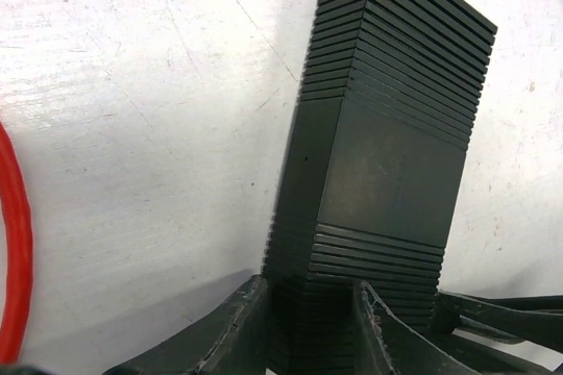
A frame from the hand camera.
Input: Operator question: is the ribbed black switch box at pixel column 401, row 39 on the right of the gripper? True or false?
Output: True.
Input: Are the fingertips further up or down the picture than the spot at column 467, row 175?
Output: Down.
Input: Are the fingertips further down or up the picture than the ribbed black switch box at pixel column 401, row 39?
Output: Down.
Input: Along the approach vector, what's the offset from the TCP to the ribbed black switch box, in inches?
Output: 2.3
